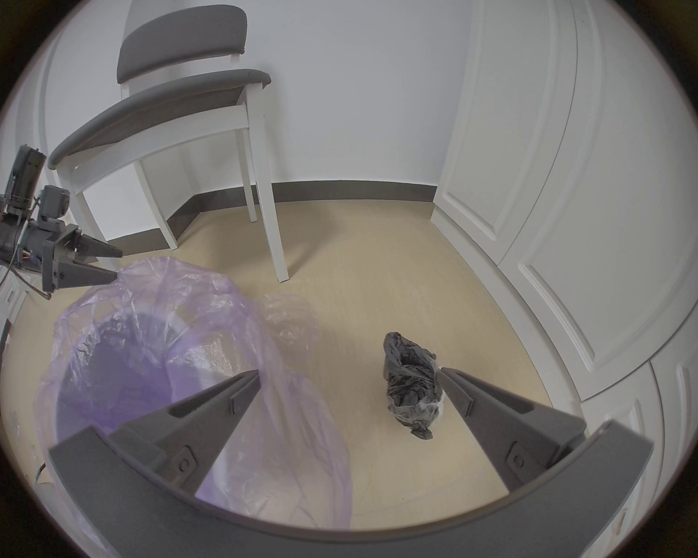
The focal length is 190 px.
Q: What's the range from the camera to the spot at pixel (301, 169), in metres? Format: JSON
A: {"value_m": 0.723}
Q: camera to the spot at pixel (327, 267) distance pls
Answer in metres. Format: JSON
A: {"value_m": 0.516}
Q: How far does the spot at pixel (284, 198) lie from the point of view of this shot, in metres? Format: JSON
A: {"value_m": 0.791}
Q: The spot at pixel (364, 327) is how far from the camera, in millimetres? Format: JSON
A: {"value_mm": 395}
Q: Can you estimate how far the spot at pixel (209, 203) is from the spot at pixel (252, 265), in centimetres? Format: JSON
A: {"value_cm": 52.9}
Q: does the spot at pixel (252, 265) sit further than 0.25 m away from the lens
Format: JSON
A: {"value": true}
